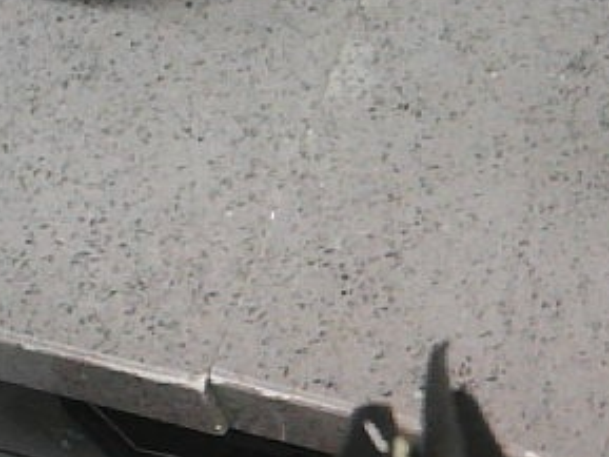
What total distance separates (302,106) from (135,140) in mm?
57

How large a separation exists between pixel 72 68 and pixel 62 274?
8.7cm

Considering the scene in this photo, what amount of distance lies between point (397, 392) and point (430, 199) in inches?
2.65

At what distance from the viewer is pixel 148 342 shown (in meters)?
0.316

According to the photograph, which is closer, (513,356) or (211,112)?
(513,356)

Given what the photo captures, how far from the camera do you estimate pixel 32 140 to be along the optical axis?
14.31 inches

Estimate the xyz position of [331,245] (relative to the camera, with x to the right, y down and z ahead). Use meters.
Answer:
(0.009, 0.005, 0.326)

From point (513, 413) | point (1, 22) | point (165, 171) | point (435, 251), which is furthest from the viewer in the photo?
point (1, 22)

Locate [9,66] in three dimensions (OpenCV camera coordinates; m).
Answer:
(-0.105, -0.059, 0.384)

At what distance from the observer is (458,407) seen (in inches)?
4.36

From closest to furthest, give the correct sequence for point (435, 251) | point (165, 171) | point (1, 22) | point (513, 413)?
point (513, 413)
point (435, 251)
point (165, 171)
point (1, 22)

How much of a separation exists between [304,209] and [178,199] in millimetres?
42

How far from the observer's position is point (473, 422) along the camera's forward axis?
107 mm

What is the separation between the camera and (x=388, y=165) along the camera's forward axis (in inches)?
13.36

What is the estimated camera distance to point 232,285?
0.323 meters

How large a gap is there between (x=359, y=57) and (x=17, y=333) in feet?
0.478

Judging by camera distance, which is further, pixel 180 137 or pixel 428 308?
pixel 180 137

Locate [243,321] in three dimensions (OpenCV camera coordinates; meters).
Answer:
(-0.018, 0.028, 0.316)

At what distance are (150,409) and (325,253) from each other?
0.075 meters

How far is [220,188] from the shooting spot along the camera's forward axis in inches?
13.51

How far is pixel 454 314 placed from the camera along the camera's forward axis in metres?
0.307

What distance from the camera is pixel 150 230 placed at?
337 millimetres
